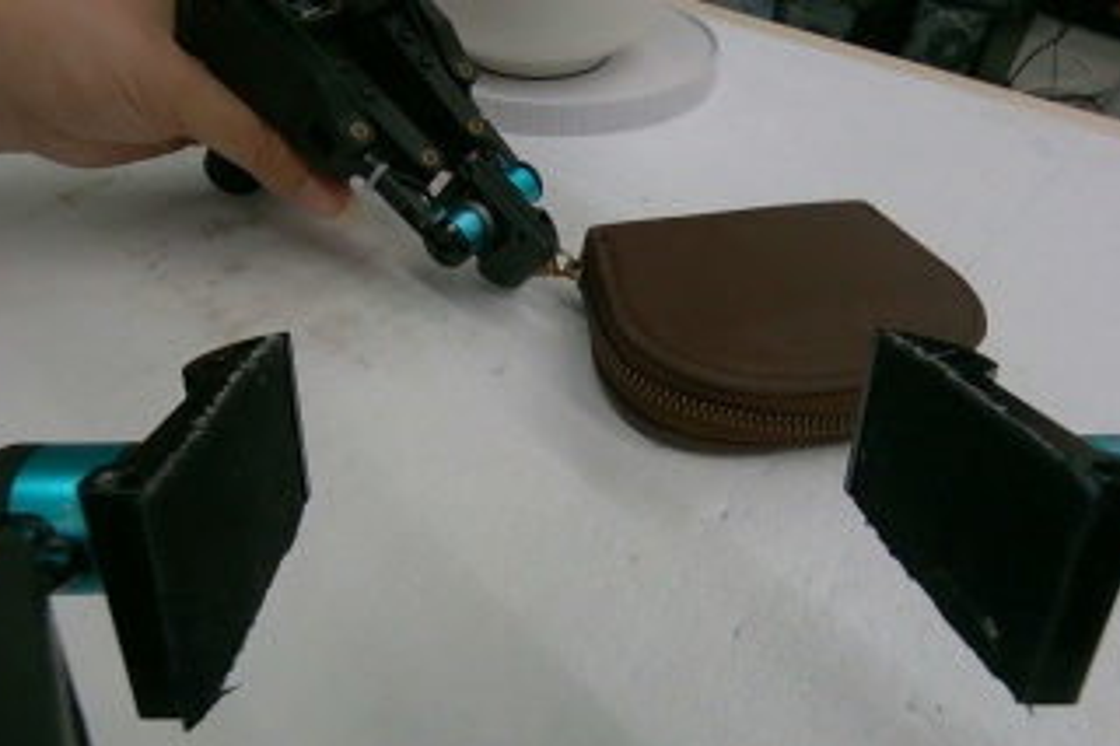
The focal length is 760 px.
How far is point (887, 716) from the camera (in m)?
0.155
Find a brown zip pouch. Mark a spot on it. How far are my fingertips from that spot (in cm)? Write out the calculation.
Where the fingertips would meet: at (577, 463), depth ≈ 11.2 cm
Brown zip pouch: at (743, 299), depth ≈ 21.0 cm
Ahead = object depth - fingertip depth = 21.0 - 11.2 = 9.8 cm
Right of the fingertips ≈ 5.4 cm
Down from the fingertips ≈ -4.0 cm
Distance = sqrt(ahead^2 + right^2 + down^2) = sqrt(9.8^2 + 5.4^2 + (-4.0)^2) = 11.9 cm
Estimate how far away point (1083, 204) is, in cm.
29.6
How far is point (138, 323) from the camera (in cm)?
24.8
